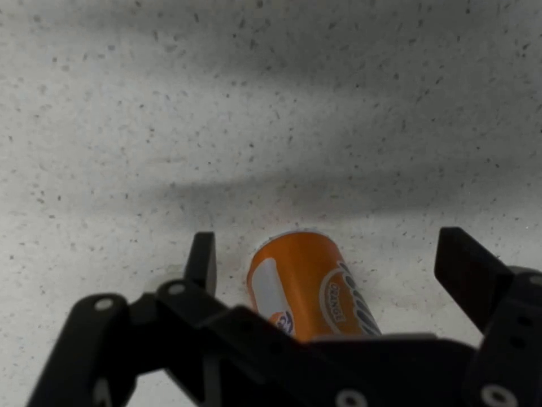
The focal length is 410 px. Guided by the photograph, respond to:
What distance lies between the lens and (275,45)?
6.51 inches

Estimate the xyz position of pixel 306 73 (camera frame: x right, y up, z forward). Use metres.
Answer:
(0.015, 0.055, 0.176)

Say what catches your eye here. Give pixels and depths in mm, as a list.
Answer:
- can [304,277]: 204 mm

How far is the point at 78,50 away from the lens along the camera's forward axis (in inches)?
5.91

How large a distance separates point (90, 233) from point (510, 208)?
24.1 centimetres

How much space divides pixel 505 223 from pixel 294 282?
0.490 ft

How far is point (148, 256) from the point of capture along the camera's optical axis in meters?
0.221

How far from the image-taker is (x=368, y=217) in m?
0.237

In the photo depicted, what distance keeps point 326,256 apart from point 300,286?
0.026 m

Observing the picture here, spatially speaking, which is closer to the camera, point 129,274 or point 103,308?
point 103,308

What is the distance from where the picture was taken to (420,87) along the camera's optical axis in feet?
0.629

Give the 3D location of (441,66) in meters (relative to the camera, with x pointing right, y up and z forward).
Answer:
(0.075, 0.061, 0.187)

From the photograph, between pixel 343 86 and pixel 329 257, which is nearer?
pixel 343 86

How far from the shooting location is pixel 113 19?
14.7 cm

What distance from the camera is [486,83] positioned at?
198 mm

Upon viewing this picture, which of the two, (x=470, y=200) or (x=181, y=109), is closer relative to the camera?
(x=181, y=109)

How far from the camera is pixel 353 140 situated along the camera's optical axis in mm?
202
